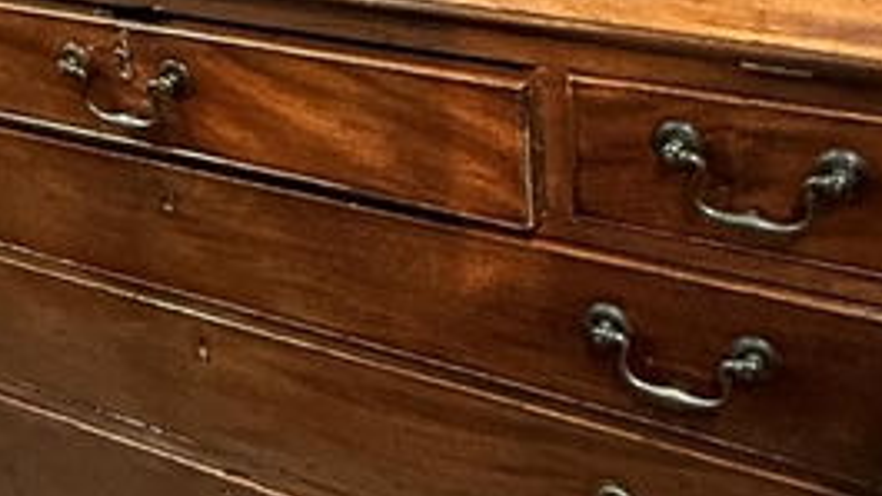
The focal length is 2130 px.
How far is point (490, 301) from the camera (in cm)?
171.1
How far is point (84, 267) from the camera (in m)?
2.00
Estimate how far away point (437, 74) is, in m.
1.62
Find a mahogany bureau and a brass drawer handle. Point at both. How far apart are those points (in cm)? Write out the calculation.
Mahogany bureau: at (447, 131), depth: about 164.4 cm
Brass drawer handle: at (813, 188), depth: about 149.4 cm
Gap in the image plane: about 25.8 cm
Depth gap = 164.4 - 149.4 = 15.0 cm
Total distance = sqrt(gap in the image plane^2 + depth gap^2) = sqrt(25.8^2 + 15.0^2) = 29.8 cm
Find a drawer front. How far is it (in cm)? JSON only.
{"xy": [391, 287], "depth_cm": 176.4}
